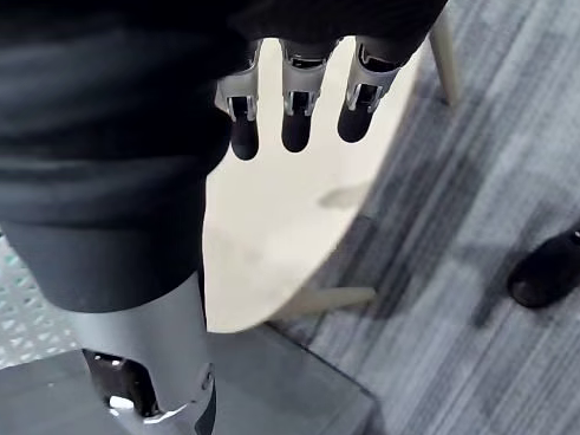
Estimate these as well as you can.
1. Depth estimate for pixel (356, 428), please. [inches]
22.7 inches
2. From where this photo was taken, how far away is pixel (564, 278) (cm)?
50.3 centimeters
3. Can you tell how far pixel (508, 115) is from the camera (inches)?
22.1 inches
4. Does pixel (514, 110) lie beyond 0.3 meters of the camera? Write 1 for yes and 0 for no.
1
